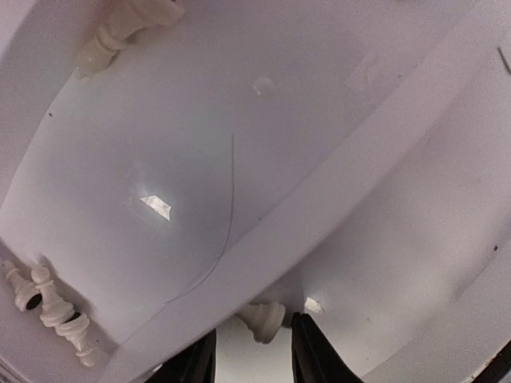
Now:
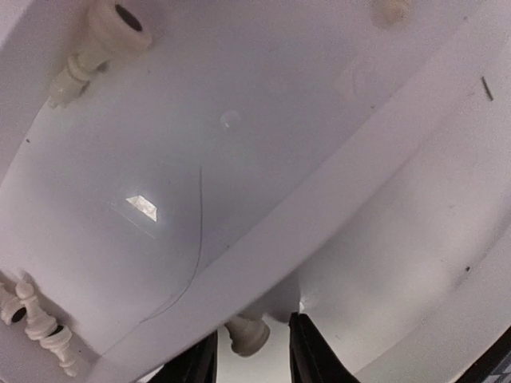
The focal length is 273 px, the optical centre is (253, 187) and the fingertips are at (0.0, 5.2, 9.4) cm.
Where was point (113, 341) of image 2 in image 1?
[133, 329]
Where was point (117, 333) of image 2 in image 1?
[138, 319]
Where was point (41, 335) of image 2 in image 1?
[56, 322]
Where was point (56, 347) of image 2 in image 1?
[72, 335]
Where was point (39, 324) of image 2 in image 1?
[55, 310]
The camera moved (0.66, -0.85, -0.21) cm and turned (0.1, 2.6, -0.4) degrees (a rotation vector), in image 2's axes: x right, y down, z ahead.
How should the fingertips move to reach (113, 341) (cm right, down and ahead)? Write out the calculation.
In image 1: (133, 329)
Lens distortion: too large to triangulate
Estimated depth ≈ 9.4 cm
Right of the camera ≈ -6.0 cm
Down from the camera ≈ 6.6 cm
Offset = (right, down, depth) − fingertips = (-6.0, 6.6, 9.4) − (0.0, 5.2, 9.4) = (-6.0, 1.4, 0.0) cm
Between the fingers? no
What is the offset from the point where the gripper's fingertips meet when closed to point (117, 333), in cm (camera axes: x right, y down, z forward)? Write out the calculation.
In image 1: (138, 319)
Lens distortion: too large to triangulate
Estimated depth ≈ 9.3 cm
Right of the camera ≈ -5.6 cm
Down from the camera ≈ 6.0 cm
Offset = (right, down, depth) − fingertips = (-5.6, 6.0, 9.3) − (0.0, 5.2, 9.4) = (-5.6, 0.8, -0.1) cm
Between the fingers? no
